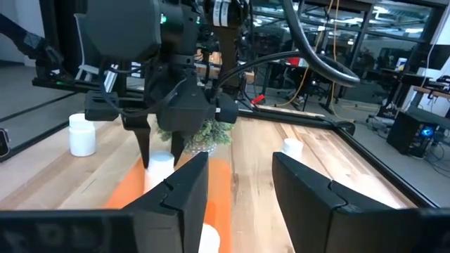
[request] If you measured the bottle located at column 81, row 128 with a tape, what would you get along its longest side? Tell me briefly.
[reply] 7.7 cm.
